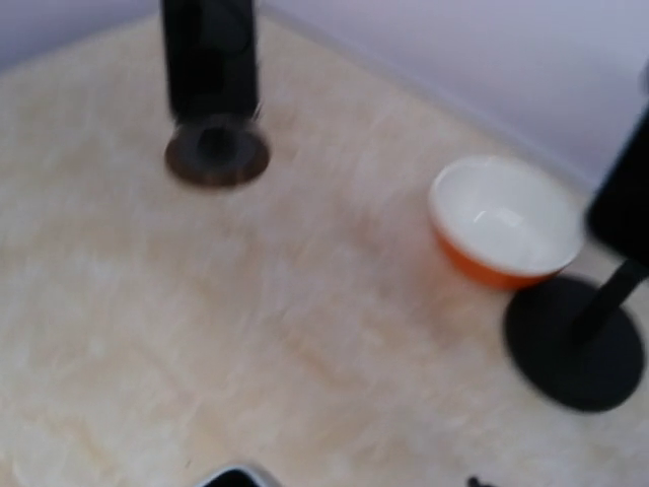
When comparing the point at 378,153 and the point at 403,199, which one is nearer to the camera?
the point at 403,199

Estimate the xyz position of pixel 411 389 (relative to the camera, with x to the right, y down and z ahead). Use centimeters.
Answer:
(5.9, 9.4, 32.5)

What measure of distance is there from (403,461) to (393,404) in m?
0.04

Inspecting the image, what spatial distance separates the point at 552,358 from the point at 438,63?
14.70 inches

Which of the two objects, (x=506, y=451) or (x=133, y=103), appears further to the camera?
(x=133, y=103)

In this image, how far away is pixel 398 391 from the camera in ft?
1.06

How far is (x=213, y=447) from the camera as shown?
0.943 ft

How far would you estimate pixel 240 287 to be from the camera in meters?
0.37

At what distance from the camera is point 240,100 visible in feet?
1.29

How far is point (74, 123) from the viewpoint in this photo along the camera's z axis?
0.48 m

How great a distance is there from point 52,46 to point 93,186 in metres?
0.31

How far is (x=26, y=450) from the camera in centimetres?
27.0

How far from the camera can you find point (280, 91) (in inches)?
21.34

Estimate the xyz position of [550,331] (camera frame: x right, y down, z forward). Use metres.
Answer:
(0.163, 0.062, 0.345)

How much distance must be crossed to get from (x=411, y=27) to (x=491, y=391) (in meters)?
0.43

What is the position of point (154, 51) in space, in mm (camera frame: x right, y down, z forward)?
(-197, -230, 582)

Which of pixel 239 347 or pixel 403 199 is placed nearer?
pixel 239 347

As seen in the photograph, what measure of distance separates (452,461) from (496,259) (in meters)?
0.16

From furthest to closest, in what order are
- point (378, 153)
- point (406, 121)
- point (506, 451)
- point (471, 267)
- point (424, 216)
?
1. point (406, 121)
2. point (378, 153)
3. point (424, 216)
4. point (471, 267)
5. point (506, 451)

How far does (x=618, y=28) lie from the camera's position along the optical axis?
411 millimetres

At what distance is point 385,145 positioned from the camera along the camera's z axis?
1.622ft

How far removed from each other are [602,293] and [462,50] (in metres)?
0.33

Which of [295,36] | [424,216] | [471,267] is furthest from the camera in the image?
[295,36]
